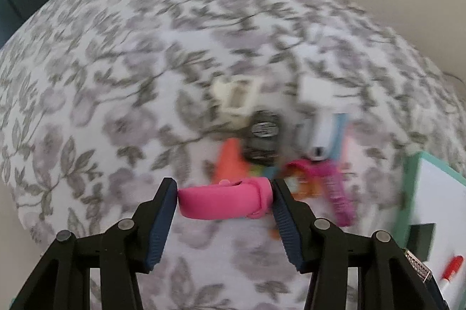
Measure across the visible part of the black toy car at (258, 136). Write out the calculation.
True size ≈ 3.2 cm
Opposite edges: (244, 134), (279, 140)
Size in the image = √((279 − 244)² + (140 − 134)²) = 36 px
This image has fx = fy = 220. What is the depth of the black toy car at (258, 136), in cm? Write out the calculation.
Depth = focal length × true size ÷ size in the image = 220 × 3.2 ÷ 36 = 19.6 cm
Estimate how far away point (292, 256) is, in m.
0.070
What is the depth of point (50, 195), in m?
0.205
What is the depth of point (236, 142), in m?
0.212
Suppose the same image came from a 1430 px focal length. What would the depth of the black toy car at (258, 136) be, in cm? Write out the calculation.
Depth = focal length × true size ÷ size in the image = 1430 × 3.2 ÷ 36 = 127.1 cm
